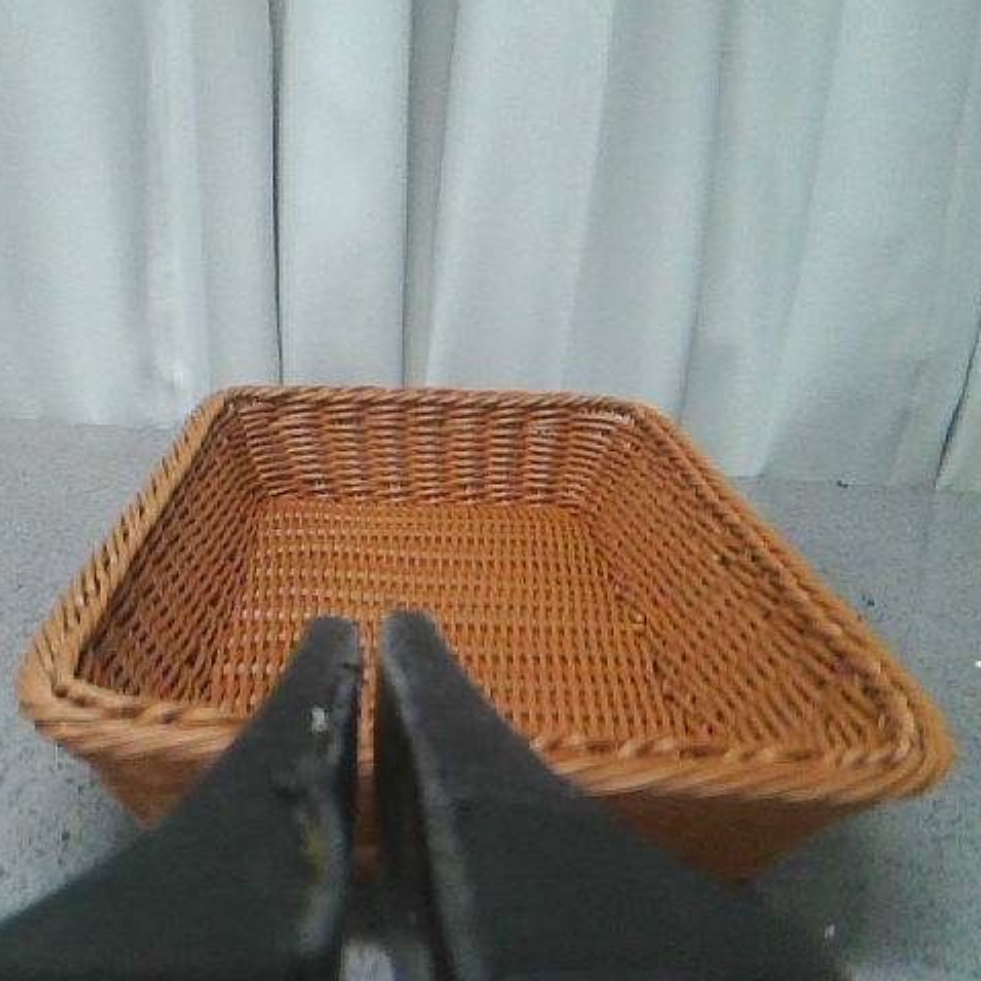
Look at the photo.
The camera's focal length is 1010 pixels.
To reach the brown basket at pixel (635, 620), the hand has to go right.
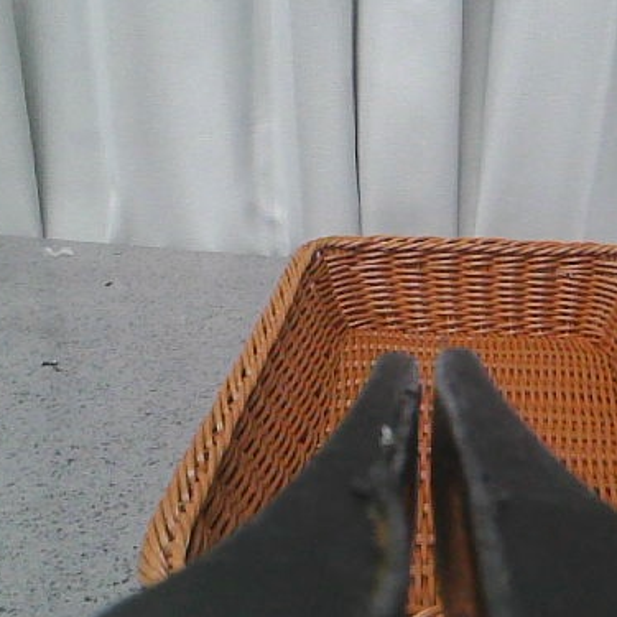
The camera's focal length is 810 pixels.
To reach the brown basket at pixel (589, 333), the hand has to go right.
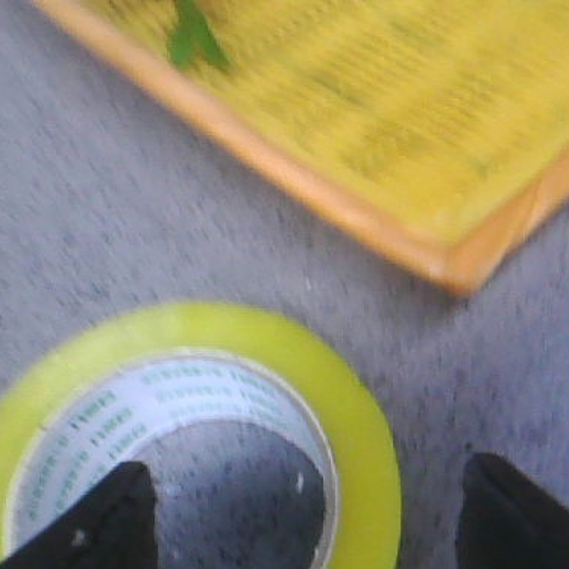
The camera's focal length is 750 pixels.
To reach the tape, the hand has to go left.
